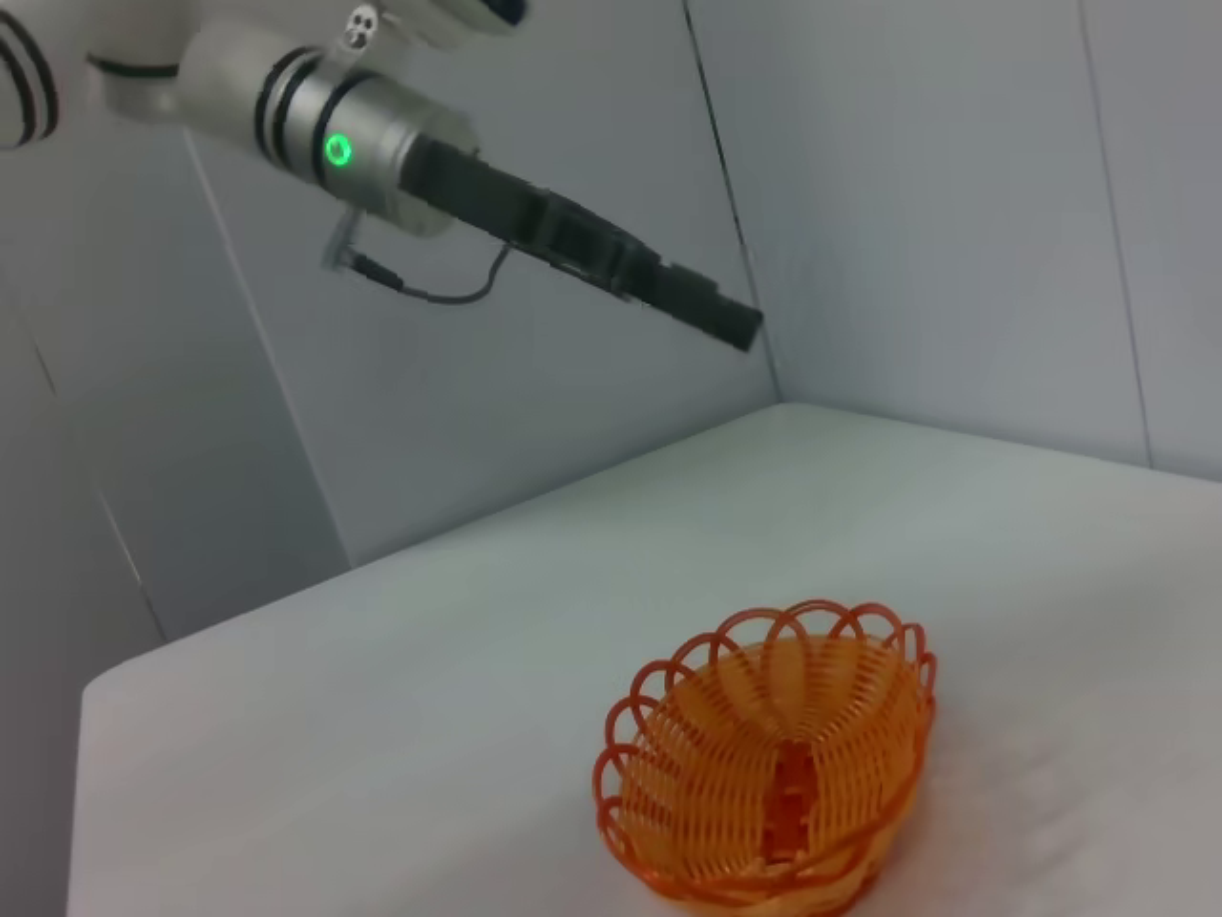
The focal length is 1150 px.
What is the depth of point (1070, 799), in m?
0.403
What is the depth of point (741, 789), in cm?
45.0
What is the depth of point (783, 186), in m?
0.883
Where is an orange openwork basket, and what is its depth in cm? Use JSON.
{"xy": [757, 797], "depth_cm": 44.4}
